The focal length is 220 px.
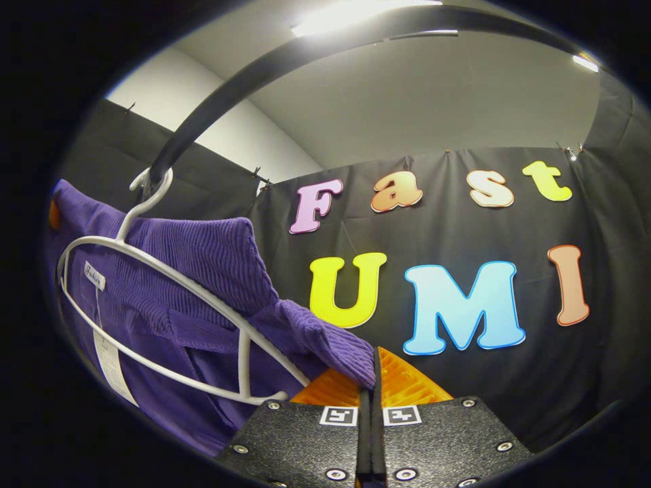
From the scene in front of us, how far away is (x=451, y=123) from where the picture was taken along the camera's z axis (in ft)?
5.969

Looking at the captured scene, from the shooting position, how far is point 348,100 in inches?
74.88

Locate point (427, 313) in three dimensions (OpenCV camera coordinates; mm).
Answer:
(305, 245, 581)

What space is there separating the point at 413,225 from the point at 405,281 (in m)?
0.254

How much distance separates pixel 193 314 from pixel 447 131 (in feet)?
9.259

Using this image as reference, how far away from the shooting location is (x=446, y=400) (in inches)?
2.30

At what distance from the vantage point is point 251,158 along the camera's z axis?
2305mm

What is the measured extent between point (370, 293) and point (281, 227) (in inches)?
26.68

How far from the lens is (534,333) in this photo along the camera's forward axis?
0.356 metres

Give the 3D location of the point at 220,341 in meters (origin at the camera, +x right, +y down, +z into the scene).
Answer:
(-0.087, 0.083, 0.142)

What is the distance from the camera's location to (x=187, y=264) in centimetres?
13.1

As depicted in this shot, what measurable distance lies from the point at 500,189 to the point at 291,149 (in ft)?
8.776

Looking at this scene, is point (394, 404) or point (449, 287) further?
point (449, 287)

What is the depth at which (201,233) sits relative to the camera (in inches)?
4.95

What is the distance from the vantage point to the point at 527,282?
0.440 metres

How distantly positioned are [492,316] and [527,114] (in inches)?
104.81

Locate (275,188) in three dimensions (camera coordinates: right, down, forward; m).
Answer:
(-0.341, -0.409, 1.378)

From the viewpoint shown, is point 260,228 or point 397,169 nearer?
point 397,169

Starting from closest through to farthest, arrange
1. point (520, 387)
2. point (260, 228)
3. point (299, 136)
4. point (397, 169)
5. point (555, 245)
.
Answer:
1. point (520, 387)
2. point (555, 245)
3. point (397, 169)
4. point (260, 228)
5. point (299, 136)

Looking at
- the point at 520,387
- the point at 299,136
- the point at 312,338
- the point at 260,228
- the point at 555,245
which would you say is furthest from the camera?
the point at 299,136

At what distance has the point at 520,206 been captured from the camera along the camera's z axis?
551mm

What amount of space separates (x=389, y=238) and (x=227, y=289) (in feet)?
2.416

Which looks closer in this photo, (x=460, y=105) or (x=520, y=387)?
(x=520, y=387)
